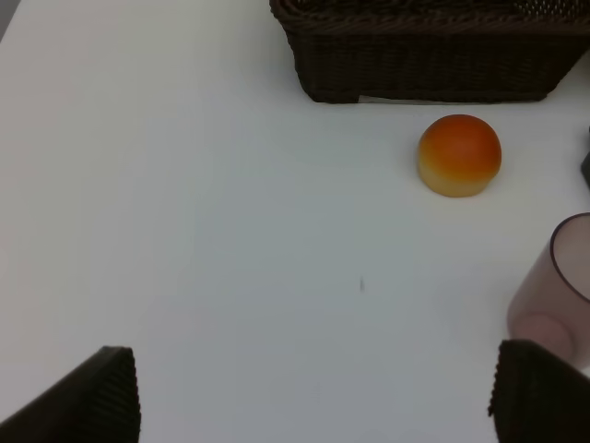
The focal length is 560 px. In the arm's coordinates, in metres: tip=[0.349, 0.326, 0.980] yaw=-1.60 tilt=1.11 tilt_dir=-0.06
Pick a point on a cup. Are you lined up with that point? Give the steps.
Cup: at (562, 278)
Spot straight below the gripper: below the image
Error right in the image ≈ 0.147 m
Error up in the image ≈ 0.115 m
Image right, in the arm's axes = (cos(yaw), sin(yaw)) = (cos(-1.60), sin(-1.60)) = (-0.029, -1.000)
Image up, in the arm's axes = (-sin(yaw), cos(yaw)) = (1.000, -0.029)
Move = error right × image right + error up × image up = 0.147 × (-0.029, -1.000) + 0.115 × (1.000, -0.029) = (0.111, -0.150) m
New position = tip + move = (0.349, 0.326) + (0.111, -0.150) = (0.460, 0.176) m
Distance to move = √(0.111² + (-0.150)²) = 0.187 m
Lined up (within 0.02 m)? 0.187 ≥ 0.02, so no
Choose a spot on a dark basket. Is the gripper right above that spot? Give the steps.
Dark basket: at (434, 55)
Spot straight below the gripper: below the image
Error right in the image ≈ 0.120 m
Error up in the image ≈ 0.350 m
Image right, in the arm's axes = (cos(yaw), sin(yaw)) = (cos(-1.60), sin(-1.60)) = (-0.029, -1.000)
Image up, in the arm's axes = (-sin(yaw), cos(yaw)) = (1.000, -0.029)
Move = error right × image right + error up × image up = 0.120 × (-0.029, -1.000) + 0.350 × (1.000, -0.029) = (0.347, -0.130) m
New position = tip + move = (0.349, 0.326) + (0.347, -0.130) = (0.696, 0.196) m
Distance to move = √(0.347² + (-0.130)²) = 0.371 m
Lined up (within 0.02 m)? 0.371 ≥ 0.02, so no
